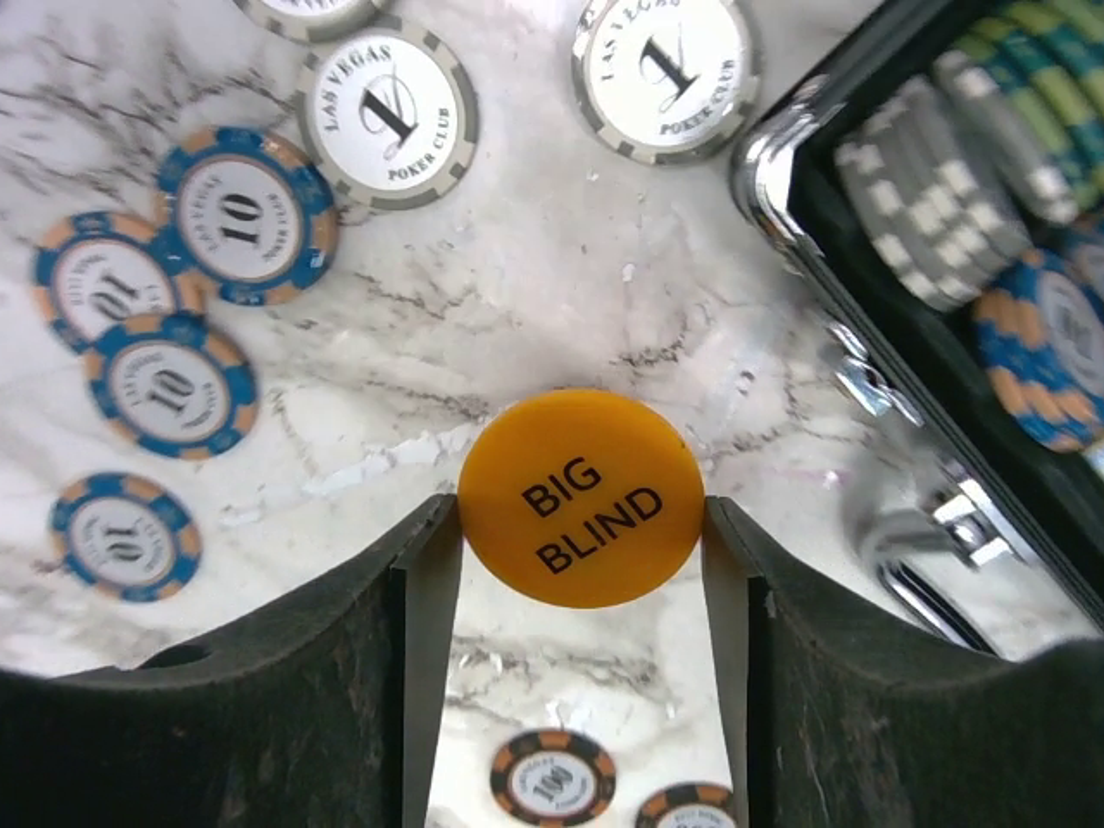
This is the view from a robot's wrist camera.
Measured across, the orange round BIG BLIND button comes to 1.9 inches.
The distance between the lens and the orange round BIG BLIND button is 5.7 inches.
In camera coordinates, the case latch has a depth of 6.0 inches.
